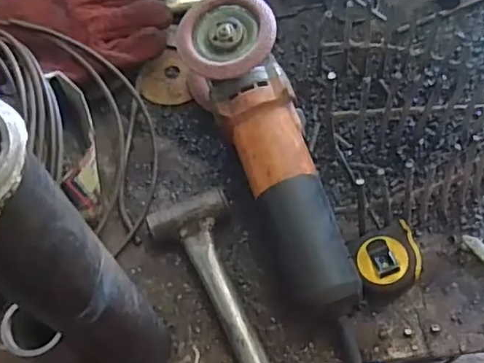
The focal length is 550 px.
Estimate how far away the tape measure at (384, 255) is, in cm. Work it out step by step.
Opposite edges: (364, 236), (393, 299)
Actual size ≈ 5.9 cm
Apparent size = sqrt((393 - 364)^2 + (299 - 236)^2) = 69 px
Distance = focal length * actual size / apparent size = 550 * 5.9 / 69 = 47.0 cm
